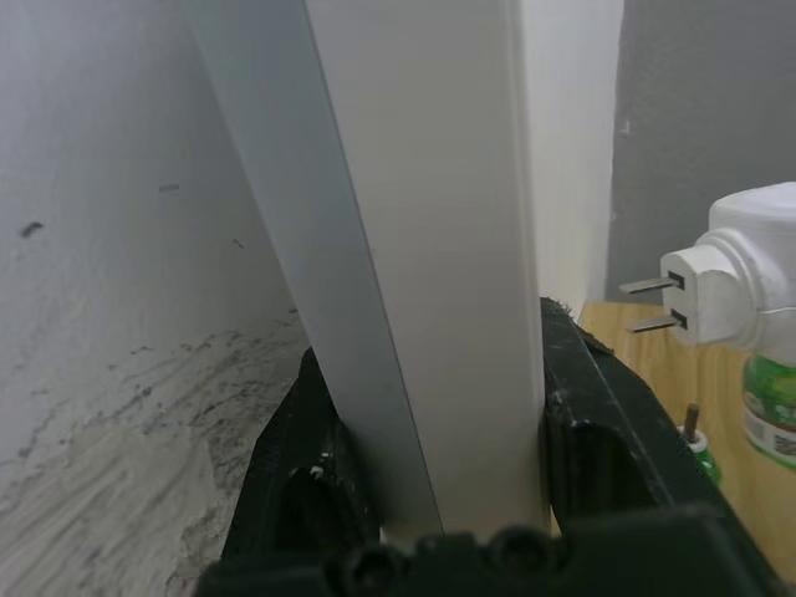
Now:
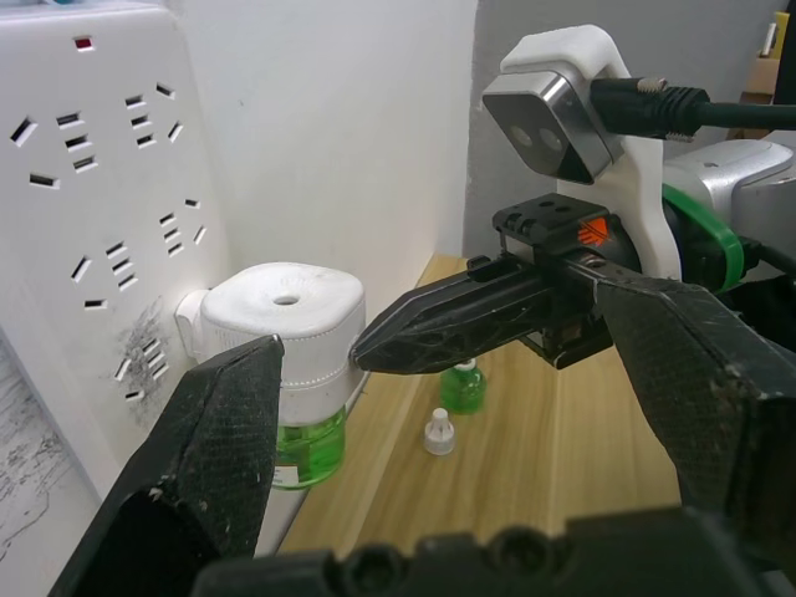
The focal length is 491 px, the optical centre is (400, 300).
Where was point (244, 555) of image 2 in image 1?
on the gripper
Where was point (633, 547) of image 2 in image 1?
on the gripper
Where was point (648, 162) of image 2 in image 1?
out of view
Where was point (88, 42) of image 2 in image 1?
out of view
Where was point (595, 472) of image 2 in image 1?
out of view
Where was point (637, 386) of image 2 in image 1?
on the gripper
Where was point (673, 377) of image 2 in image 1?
on the gripper
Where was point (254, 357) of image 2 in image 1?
on the gripper
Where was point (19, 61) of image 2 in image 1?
out of view
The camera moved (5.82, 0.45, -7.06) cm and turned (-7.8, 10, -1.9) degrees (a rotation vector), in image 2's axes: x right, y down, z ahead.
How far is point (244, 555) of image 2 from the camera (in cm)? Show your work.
In image 1: it moves with the camera, so can't triangulate
Estimated depth ≈ 7.2 cm
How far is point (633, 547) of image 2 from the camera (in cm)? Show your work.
In image 1: it moves with the camera, so can't triangulate
Estimated depth ≈ 5.2 cm
